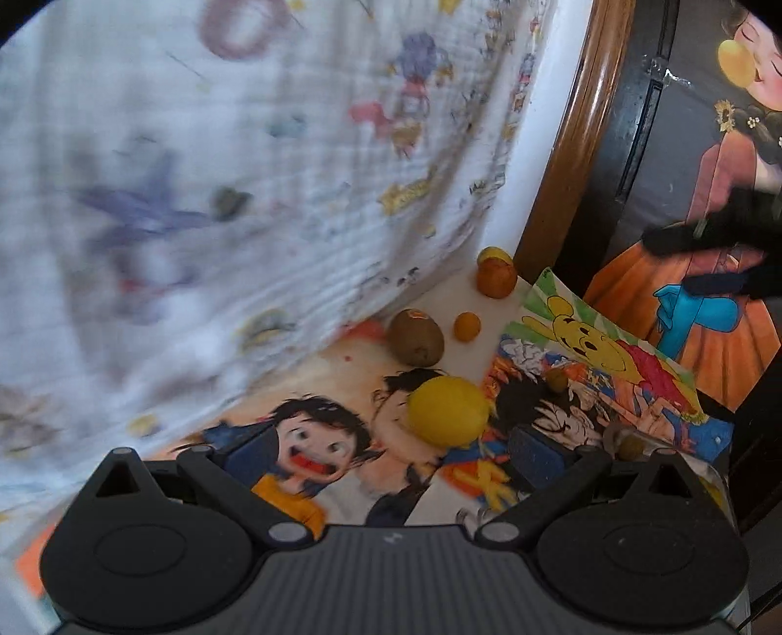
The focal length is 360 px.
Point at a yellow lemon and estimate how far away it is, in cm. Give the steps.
Location: (449, 411)
Edges: (408, 411), (489, 411)
Size in the image = 489 - 408 = 81 px
Actual size ≈ 6.1 cm
Depth = focal length · actual size / size in the image = 360 · 6.1 / 81 = 27.1 cm
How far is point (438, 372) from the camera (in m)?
0.352
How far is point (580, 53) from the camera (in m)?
0.409
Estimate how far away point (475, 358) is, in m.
0.392
